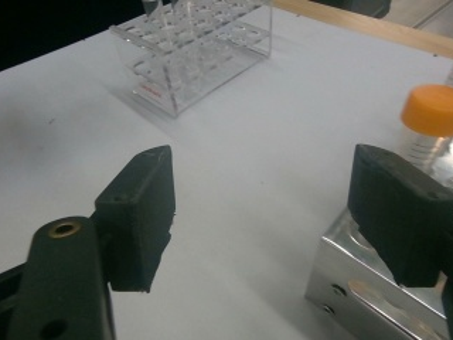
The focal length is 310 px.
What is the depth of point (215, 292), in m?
0.20
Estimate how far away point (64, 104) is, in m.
0.34
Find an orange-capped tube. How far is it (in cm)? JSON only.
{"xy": [438, 108], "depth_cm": 10.6}
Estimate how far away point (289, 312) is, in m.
0.18
